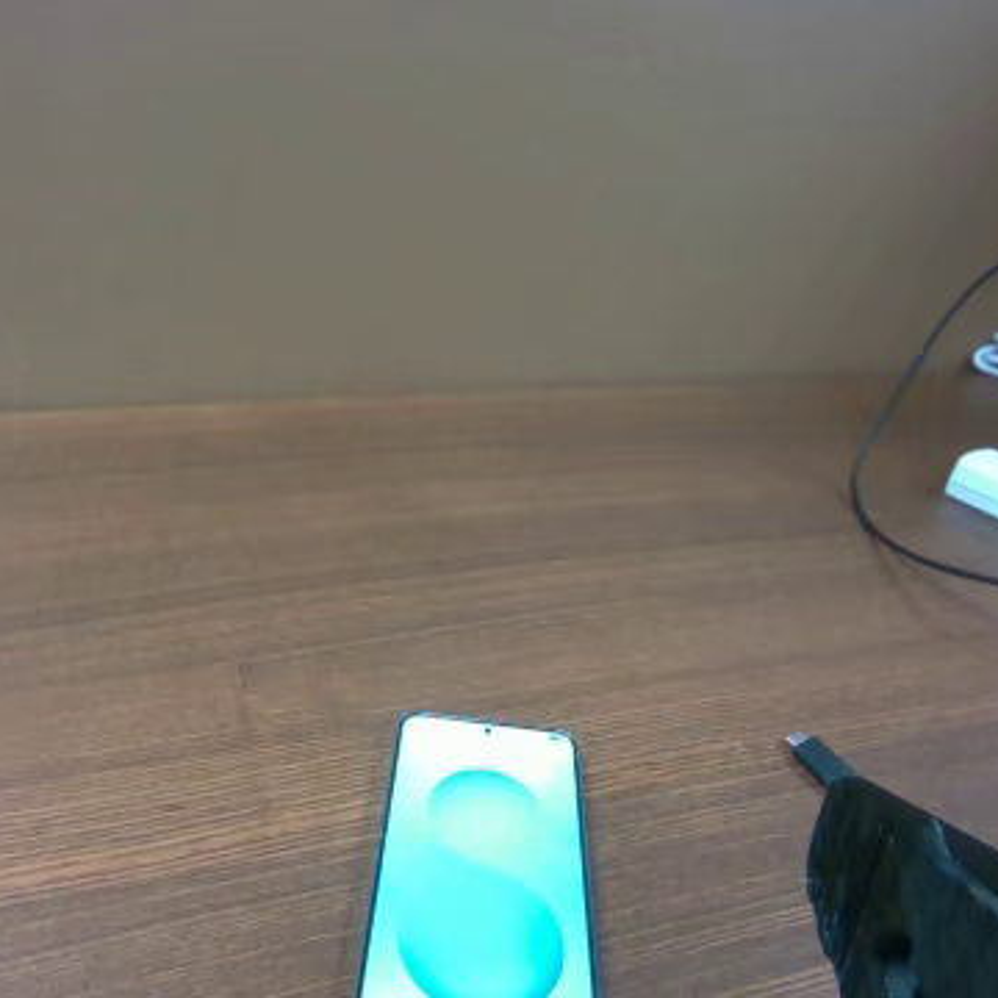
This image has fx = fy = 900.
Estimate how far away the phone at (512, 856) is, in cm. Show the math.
Physical span ~ 6.8 cm
Endpoints: (381, 856), (586, 856)
Span in the image = 586 - 381 = 205 px
Depth = focal length * physical span / span in the image = 900 * 6.8 / 205 = 29.9 cm
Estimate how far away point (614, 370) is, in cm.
70.8
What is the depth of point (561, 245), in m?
0.64
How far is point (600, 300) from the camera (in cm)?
67.4
